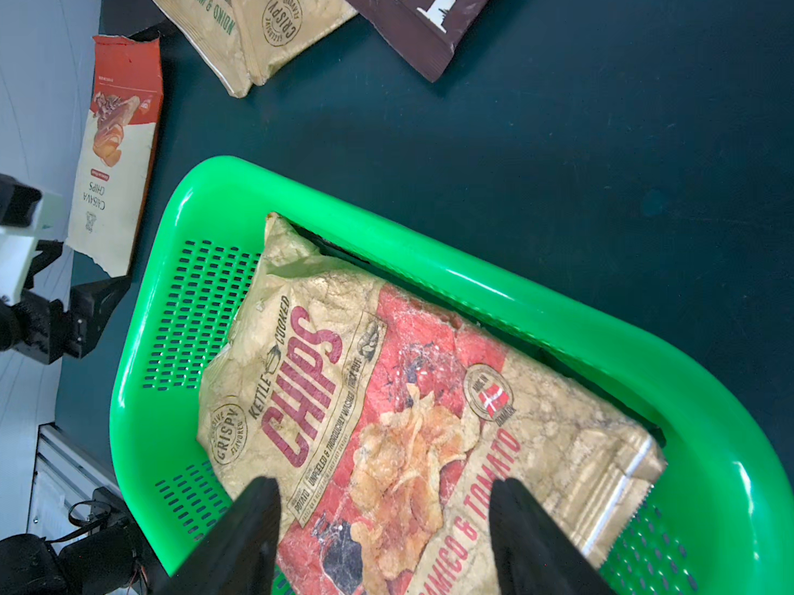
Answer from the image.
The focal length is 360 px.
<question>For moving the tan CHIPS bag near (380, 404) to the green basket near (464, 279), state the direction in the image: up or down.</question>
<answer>up</answer>
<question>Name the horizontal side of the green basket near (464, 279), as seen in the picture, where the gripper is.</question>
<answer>left</answer>
